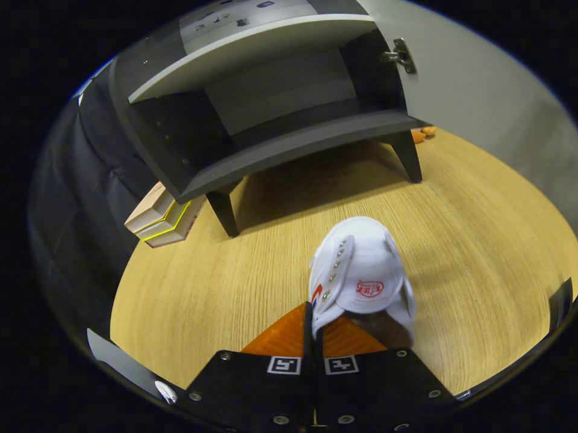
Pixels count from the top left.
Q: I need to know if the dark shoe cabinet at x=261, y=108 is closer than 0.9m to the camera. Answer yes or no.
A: Yes
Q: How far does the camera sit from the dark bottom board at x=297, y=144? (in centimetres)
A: About 22cm.
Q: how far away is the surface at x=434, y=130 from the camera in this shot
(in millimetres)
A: About 334mm.
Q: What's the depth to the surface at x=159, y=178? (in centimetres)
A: It's about 23cm away.
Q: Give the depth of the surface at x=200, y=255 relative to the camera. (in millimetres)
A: Around 339mm.
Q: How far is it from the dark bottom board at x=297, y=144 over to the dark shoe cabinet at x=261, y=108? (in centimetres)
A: Somewhere around 30cm.
